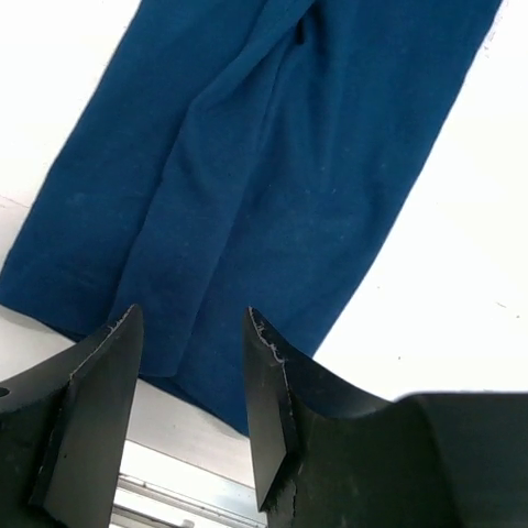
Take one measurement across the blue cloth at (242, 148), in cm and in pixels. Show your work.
Actual size ≈ 17.0 cm
Edge pixels: (104, 74), (391, 227)
Size in the image = √((391 − 104)² + (227 − 74)²) = 325 px
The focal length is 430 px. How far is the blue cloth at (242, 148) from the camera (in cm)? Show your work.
Distance = focal length × actual size / size in the image = 430 × 17.0 / 325 = 22.5 cm
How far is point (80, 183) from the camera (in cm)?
21.8
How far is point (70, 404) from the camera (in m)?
0.074
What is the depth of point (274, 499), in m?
0.084
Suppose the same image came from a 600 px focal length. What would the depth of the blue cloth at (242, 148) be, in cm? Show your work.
Distance = focal length × actual size / size in the image = 600 × 17.0 / 325 = 31.4 cm
